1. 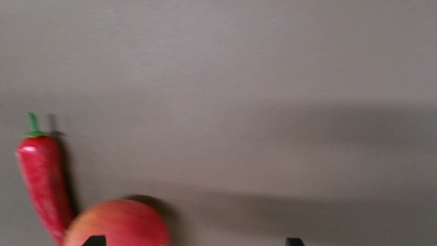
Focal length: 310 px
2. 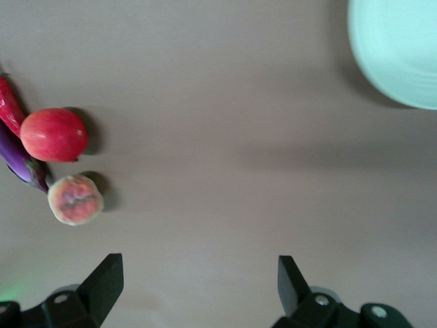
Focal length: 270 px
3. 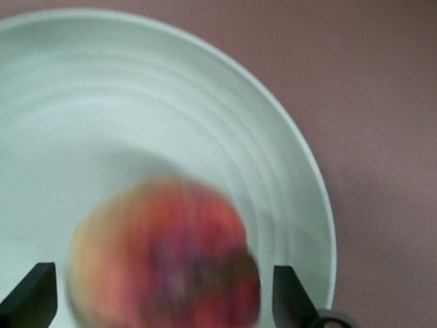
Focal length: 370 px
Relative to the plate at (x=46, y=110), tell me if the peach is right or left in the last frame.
right
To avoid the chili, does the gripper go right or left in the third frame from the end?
right
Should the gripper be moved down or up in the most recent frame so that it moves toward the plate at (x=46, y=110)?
up
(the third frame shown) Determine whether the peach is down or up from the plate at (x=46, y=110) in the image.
down
